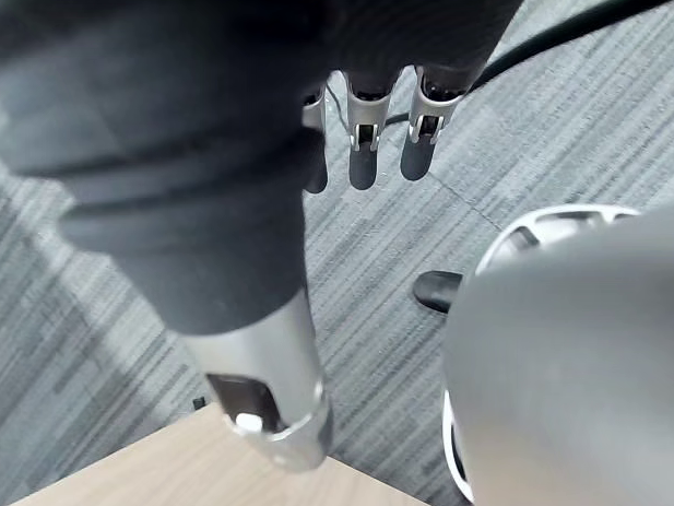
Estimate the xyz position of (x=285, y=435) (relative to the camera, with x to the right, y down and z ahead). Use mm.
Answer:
(-12, 44, 78)

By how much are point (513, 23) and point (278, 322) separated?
755mm

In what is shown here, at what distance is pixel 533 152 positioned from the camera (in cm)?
56.4

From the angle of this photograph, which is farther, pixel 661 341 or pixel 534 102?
pixel 534 102

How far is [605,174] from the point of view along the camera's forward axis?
0.535m

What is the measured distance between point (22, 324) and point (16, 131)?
1064 mm

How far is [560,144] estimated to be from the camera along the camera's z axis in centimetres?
55.6

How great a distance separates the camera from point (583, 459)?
137 millimetres

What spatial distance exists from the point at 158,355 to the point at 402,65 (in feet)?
2.519

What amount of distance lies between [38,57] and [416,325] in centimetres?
58.8

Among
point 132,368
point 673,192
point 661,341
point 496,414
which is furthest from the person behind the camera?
point 132,368

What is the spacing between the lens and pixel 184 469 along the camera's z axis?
39.7 cm

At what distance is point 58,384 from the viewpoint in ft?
2.423

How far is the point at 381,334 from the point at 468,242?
22.1 cm

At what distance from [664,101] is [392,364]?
602 mm

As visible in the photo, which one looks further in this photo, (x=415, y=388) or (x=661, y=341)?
(x=415, y=388)

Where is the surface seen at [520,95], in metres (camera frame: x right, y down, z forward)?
(0.311, -0.267, 0.579)

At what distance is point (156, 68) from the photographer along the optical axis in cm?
3.3

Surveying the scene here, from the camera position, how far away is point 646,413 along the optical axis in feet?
0.419

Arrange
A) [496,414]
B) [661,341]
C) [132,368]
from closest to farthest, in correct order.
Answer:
[661,341] < [496,414] < [132,368]

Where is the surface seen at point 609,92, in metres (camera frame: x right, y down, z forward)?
(0.437, -0.258, 0.548)

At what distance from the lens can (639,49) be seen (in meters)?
0.544

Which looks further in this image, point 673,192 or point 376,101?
point 673,192
